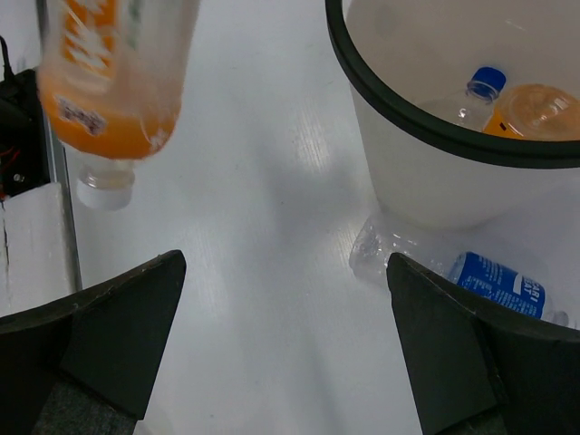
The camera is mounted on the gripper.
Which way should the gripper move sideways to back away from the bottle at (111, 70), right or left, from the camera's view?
right
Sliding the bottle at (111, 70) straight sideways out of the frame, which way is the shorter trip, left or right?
left
